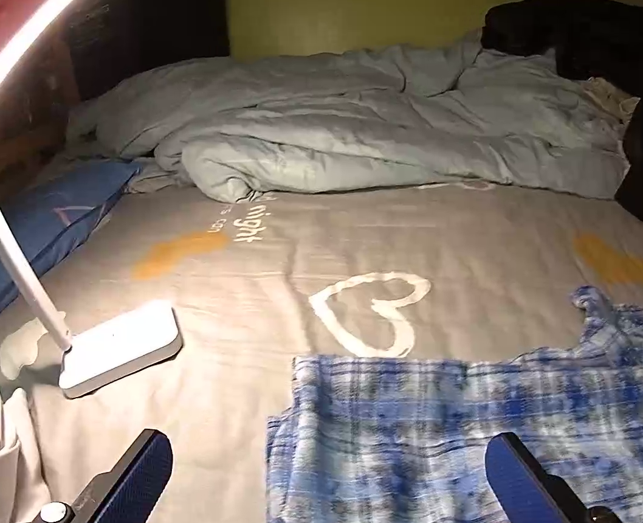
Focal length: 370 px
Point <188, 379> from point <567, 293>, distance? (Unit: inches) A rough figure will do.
I'd say 15 in.
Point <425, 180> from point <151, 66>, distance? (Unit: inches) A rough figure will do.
I'd say 31 in.
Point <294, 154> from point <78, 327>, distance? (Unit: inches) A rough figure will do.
I'd say 16 in.
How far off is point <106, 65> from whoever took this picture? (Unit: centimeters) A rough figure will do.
83 cm or so.
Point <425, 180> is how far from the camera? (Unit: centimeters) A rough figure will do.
Roughly 57 cm from the viewpoint.
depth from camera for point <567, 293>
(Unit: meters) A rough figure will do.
Approximately 0.32 m.
